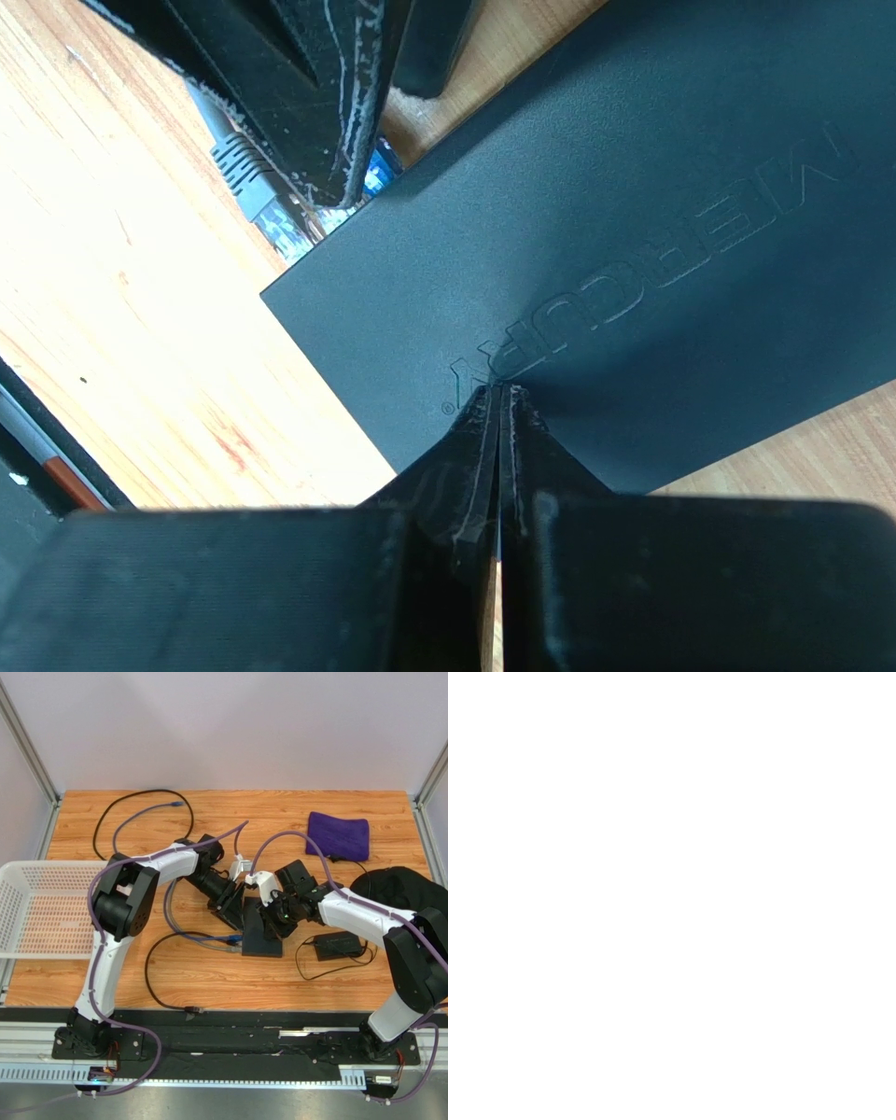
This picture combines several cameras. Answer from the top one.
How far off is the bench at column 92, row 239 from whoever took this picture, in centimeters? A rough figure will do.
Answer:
21 centimeters
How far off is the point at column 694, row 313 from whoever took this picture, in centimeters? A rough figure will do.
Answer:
14 centimeters
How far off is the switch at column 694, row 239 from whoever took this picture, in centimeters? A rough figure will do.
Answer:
13 centimeters
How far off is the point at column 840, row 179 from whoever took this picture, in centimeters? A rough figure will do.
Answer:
12 centimeters
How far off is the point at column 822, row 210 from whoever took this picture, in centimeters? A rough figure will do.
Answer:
13 centimeters
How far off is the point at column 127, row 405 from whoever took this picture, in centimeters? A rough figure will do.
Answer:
23 centimeters
